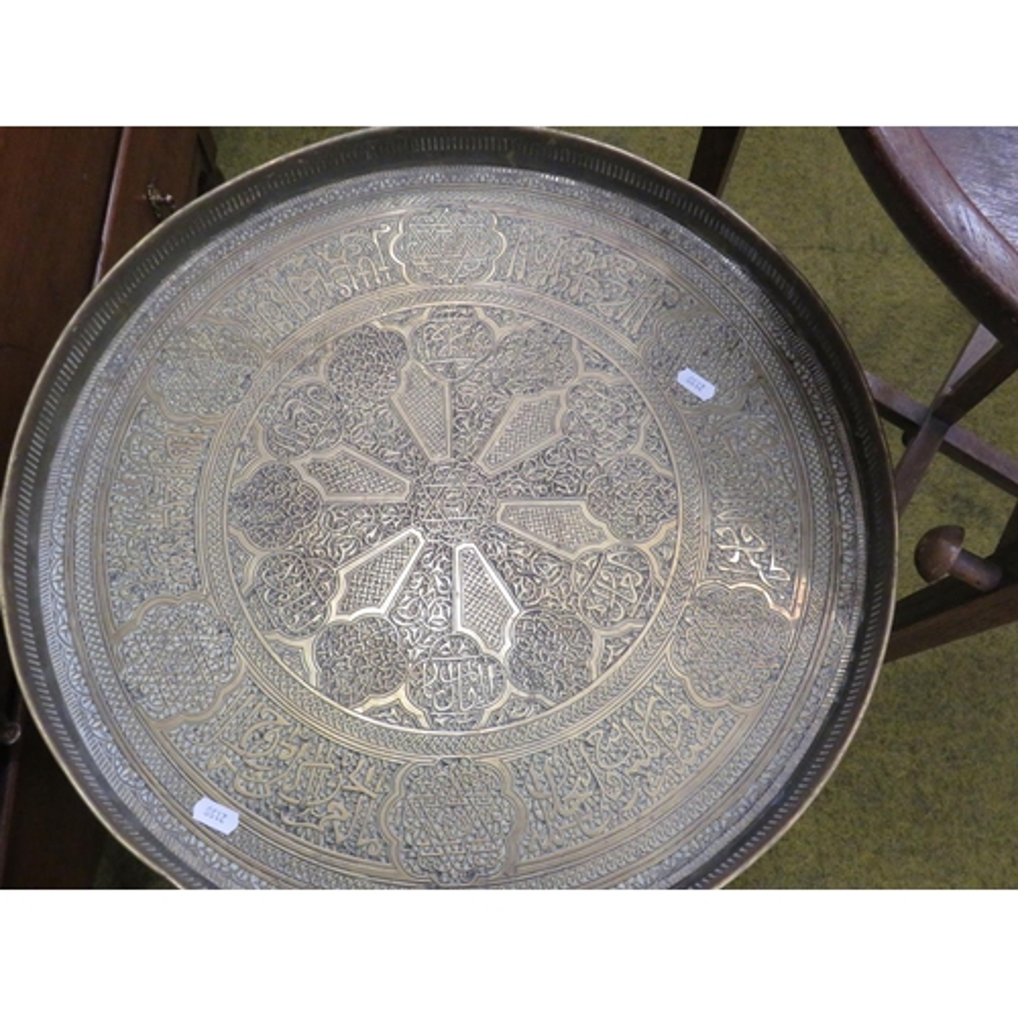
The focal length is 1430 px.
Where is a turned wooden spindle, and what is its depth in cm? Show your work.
Pixel: (955, 560)
Endpoints: (917, 544), (998, 581)
Apparent size = √((998 - 917)² + (581 - 544)²) = 89 px
Physical size ≈ 6.5 cm
Distance = focal length · physical size / apparent size = 1430 · 6.5 / 89 = 104.4 cm
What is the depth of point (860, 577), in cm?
103.4
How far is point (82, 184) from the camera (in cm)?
119.8
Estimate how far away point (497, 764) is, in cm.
99.5
